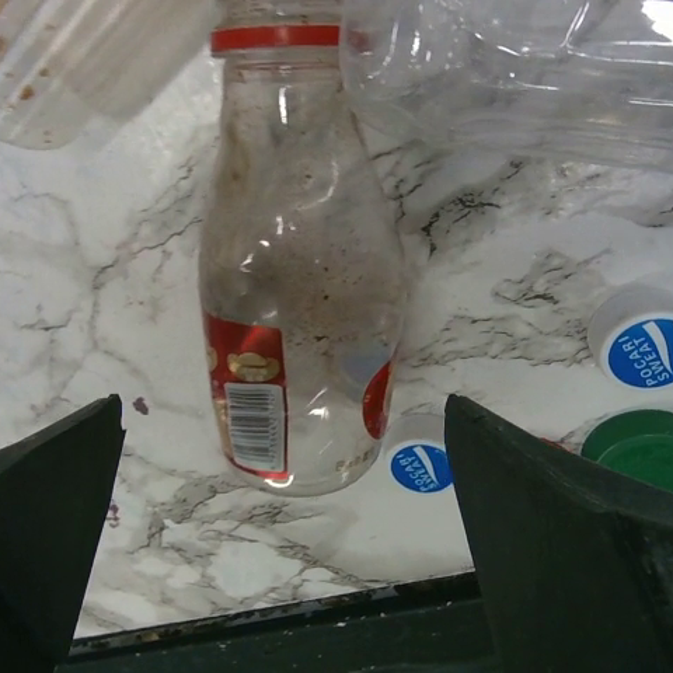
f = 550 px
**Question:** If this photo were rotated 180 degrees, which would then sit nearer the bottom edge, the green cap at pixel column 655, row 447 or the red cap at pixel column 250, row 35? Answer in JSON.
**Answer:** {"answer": "the red cap"}

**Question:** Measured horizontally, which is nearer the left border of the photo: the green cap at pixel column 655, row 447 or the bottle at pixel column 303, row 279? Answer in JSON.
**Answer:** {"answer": "the bottle"}

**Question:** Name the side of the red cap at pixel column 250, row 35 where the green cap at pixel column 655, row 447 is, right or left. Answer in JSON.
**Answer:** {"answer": "right"}

